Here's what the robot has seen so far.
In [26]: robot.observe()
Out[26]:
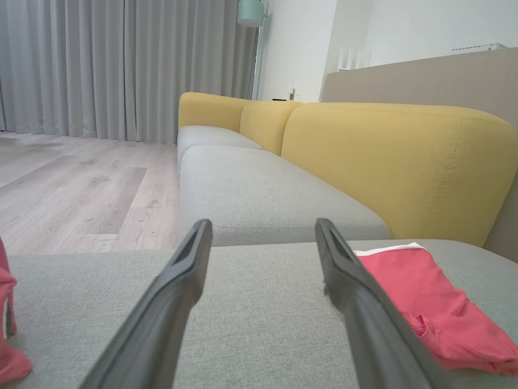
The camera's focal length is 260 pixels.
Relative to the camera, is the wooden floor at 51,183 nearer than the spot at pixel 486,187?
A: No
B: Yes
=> A
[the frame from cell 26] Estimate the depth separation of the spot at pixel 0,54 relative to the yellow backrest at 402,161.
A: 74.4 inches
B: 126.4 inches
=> A
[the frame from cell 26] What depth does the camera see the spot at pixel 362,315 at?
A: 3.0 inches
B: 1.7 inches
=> A
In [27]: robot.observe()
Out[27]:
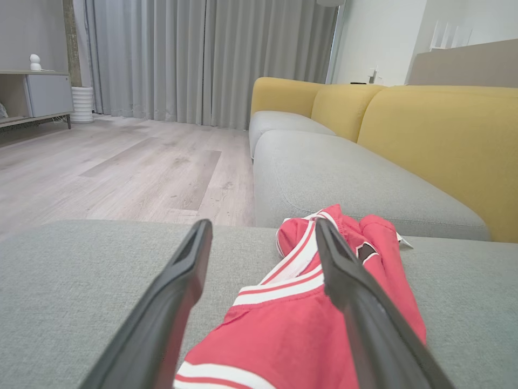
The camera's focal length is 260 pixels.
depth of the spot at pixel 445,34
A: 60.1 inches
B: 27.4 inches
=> A
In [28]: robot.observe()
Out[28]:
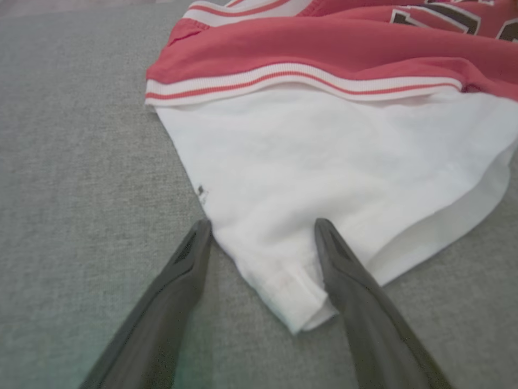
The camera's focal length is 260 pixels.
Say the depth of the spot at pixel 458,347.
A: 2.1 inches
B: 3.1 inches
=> B
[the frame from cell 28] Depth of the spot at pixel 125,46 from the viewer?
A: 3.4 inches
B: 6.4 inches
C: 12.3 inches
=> B
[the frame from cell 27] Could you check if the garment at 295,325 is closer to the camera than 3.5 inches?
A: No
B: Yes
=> A
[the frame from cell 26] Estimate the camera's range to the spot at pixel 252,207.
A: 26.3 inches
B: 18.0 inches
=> A
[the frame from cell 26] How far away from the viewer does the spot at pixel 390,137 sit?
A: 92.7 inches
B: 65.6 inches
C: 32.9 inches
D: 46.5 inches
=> C
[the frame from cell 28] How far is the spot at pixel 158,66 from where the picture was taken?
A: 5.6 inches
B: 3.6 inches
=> A
